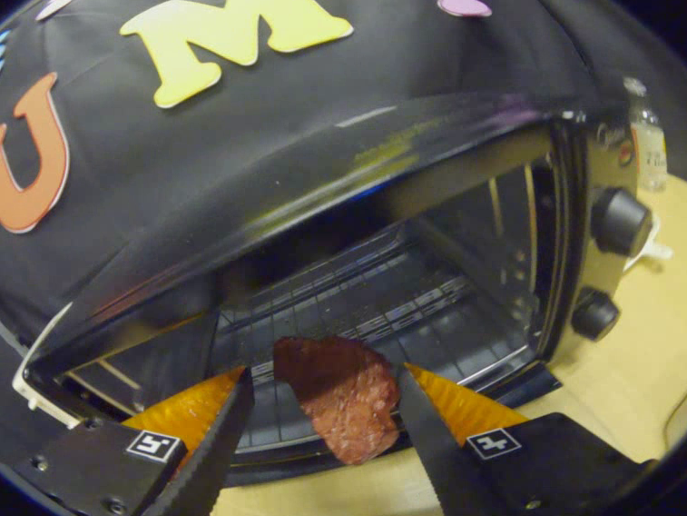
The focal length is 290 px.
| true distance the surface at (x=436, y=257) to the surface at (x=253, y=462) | 241 mm |
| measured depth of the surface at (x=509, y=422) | 80 mm |
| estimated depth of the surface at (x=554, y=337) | 133 mm |
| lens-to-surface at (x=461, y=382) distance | 150 mm |
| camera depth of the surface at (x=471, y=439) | 70 mm |
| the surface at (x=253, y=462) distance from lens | 142 mm |
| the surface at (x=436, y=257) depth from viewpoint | 253 mm |
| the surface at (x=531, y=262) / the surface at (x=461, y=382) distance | 90 mm |
